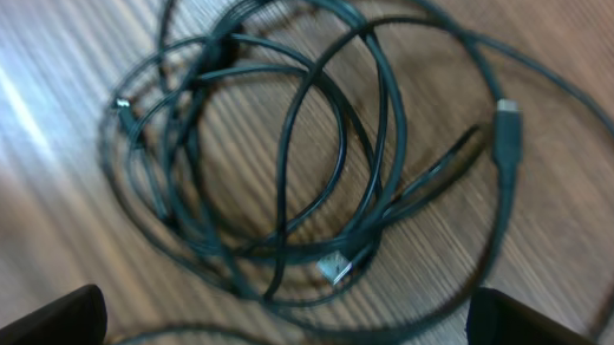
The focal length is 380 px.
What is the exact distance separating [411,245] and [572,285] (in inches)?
3.04

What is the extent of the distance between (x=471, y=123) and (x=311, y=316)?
0.119m

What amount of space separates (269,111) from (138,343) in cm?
13.2

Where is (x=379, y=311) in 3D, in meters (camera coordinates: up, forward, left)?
(-0.066, 0.185, -0.035)

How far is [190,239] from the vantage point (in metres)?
0.183

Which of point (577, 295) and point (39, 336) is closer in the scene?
point (39, 336)

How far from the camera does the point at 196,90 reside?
179mm

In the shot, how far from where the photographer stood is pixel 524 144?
0.593 feet

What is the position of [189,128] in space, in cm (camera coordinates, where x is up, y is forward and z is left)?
(2.1, 18.0, 5.6)

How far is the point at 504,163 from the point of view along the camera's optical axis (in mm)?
180

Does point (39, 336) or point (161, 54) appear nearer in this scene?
point (39, 336)

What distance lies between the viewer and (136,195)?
0.183 m

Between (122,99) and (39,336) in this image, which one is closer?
(39,336)

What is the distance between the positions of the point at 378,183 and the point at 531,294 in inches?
3.53

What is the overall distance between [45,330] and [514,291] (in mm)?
188

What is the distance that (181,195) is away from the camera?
7.19 inches

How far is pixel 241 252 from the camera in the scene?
18.4 cm

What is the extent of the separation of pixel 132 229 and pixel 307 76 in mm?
113

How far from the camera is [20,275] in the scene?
0.186 metres

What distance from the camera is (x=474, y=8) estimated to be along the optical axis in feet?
0.583

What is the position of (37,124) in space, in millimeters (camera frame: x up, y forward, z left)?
(24, 182, 133)
